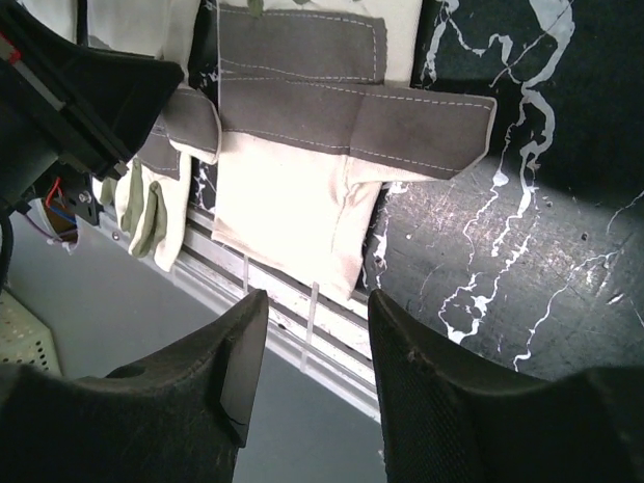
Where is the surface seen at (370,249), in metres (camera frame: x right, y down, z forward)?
(0.030, 0.005, 0.254)

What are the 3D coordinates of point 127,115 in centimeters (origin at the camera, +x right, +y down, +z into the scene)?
(-12.4, -8.0, 25.9)

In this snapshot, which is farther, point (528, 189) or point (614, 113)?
point (528, 189)

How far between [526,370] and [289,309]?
0.170 m

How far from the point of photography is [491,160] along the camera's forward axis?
7.70 inches

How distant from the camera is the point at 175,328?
1.395 ft

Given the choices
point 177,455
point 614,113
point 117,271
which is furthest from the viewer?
point 117,271

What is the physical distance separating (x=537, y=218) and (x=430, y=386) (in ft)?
0.514

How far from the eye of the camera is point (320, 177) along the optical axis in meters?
0.241

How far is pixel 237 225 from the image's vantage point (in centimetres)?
30.5

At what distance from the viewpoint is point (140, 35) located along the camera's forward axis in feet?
1.002

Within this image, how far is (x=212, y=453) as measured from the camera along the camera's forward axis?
0.074 meters

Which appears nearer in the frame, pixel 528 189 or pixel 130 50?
pixel 528 189

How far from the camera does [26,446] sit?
0.108 feet

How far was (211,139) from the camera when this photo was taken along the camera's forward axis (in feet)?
0.919

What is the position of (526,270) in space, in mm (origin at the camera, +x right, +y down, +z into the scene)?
(103, 15, 203)

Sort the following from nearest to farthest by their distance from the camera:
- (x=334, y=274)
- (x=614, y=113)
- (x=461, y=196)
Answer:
(x=614, y=113) < (x=461, y=196) < (x=334, y=274)

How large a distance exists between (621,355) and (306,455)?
0.268m

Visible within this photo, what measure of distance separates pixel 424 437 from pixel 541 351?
0.178 m

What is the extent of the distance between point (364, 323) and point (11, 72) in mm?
237

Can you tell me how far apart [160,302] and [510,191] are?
358 millimetres

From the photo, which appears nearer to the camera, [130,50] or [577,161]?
[577,161]

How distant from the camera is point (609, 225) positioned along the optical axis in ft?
0.578
